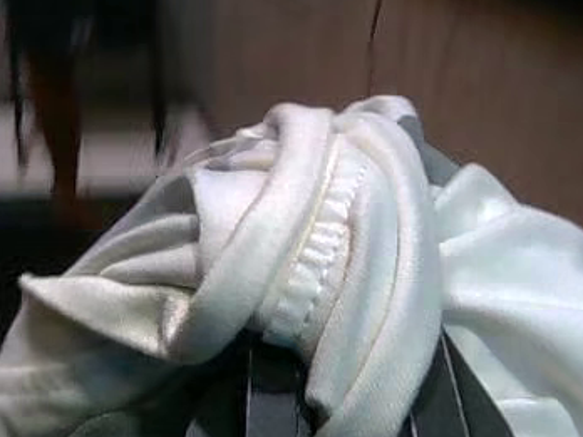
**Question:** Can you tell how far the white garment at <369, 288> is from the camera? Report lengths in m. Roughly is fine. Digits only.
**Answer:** 0.08

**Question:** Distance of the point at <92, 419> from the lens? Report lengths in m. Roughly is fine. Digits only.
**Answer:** 0.10

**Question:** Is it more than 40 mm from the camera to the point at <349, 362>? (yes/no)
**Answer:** Yes.

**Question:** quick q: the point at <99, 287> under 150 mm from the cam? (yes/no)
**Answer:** Yes.

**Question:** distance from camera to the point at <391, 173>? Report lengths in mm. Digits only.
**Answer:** 98

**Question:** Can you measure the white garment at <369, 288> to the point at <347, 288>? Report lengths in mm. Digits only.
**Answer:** 3

